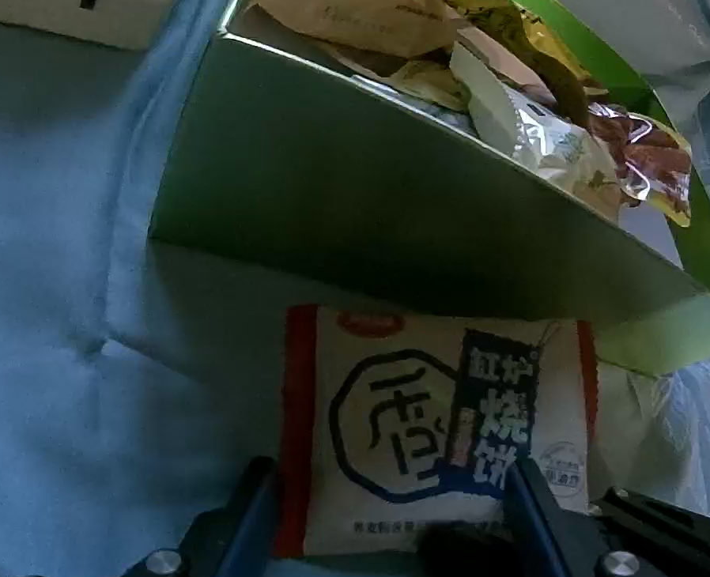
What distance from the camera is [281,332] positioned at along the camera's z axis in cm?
13.8

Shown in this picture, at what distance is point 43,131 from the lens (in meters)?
0.123

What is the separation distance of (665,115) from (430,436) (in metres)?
0.287

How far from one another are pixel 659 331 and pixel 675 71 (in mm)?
606

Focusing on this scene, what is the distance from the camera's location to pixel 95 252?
4.67 inches

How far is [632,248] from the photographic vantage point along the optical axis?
13.2cm

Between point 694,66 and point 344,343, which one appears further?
point 694,66

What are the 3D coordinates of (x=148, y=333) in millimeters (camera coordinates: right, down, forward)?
(-54, 10, 118)

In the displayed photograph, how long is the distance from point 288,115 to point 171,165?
0.033 metres

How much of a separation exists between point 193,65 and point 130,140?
45mm

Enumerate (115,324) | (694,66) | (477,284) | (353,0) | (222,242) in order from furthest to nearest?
(694,66) > (353,0) > (477,284) > (222,242) > (115,324)

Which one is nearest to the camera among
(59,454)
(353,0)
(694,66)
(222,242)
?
(59,454)

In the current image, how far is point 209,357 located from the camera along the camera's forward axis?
0.405 feet

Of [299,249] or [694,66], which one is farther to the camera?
[694,66]

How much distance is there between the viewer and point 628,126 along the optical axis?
0.603ft

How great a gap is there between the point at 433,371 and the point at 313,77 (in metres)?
0.080

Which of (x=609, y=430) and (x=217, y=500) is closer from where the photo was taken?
(x=217, y=500)

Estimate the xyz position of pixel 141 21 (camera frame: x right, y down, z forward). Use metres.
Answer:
(-0.079, -0.099, 0.145)

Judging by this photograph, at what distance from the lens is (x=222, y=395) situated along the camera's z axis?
4.75 inches

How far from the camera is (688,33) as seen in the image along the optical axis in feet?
1.702

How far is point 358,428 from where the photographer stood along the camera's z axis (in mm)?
119

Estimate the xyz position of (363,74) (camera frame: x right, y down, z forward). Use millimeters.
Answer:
(2, -81, 171)

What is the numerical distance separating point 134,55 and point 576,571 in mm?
202
